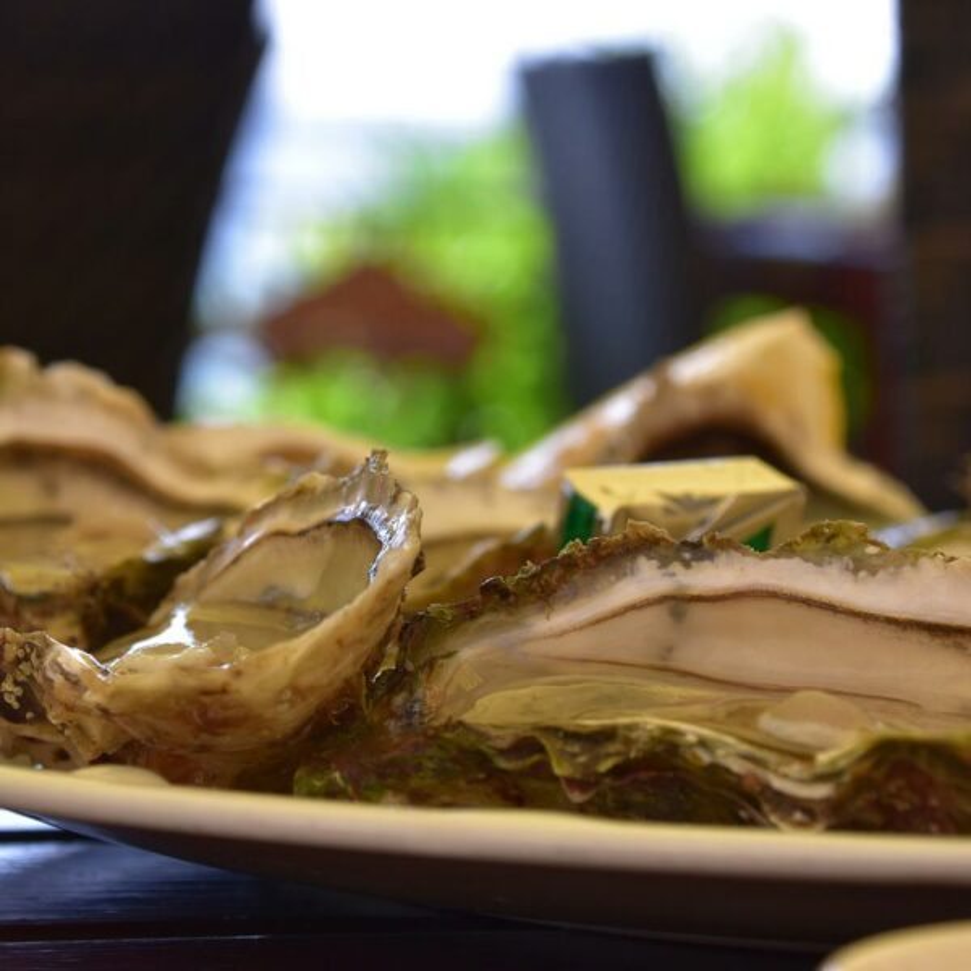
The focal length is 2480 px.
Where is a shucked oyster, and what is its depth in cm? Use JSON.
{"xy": [672, 423], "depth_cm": 54.2}
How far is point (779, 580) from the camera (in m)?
0.453
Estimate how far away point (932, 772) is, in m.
0.440
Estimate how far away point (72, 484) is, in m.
0.511
